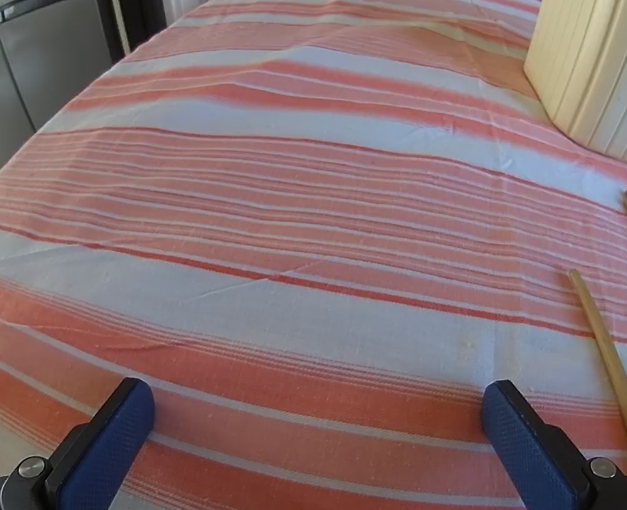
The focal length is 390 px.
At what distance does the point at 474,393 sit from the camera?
10.7cm

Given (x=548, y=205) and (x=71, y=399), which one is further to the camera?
(x=548, y=205)

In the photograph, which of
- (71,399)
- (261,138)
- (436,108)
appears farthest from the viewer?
(436,108)

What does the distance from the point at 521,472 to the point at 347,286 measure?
81 mm

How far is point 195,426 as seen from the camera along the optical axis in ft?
0.332

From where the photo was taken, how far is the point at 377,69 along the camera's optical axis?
23.2cm

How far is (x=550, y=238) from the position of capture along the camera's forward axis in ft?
0.480

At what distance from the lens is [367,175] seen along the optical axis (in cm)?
16.7

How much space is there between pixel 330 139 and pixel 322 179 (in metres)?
0.030

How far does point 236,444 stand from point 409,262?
85mm

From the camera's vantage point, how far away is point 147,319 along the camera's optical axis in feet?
0.402

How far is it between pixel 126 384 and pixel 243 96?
17.2 cm

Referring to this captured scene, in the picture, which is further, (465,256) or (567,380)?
(465,256)

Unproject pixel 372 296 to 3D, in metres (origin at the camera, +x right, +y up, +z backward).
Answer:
(0.020, -0.014, -0.129)

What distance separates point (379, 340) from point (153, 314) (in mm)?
76

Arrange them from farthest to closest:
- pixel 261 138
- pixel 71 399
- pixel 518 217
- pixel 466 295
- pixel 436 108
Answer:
pixel 436 108 > pixel 261 138 > pixel 518 217 > pixel 466 295 > pixel 71 399

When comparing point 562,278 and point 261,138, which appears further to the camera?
point 261,138

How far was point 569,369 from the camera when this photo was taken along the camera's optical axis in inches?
4.31

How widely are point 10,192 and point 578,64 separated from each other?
34.5 cm

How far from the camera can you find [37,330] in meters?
0.118

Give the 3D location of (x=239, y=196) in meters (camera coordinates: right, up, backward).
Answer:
(-0.031, 0.025, -0.159)

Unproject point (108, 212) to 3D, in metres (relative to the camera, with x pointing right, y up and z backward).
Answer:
(-0.091, 0.020, -0.155)

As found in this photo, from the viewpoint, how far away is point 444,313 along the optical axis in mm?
124
